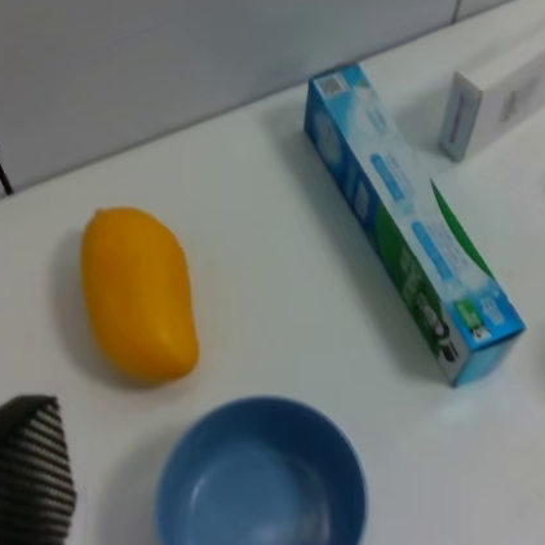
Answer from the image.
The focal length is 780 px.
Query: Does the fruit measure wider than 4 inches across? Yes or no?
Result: no
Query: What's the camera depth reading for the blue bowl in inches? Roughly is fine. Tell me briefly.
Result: Somewhere near 18 inches.
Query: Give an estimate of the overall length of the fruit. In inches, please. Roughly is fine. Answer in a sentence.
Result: It measures roughly 4 inches.
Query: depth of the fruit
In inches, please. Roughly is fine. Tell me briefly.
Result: About 18 inches.
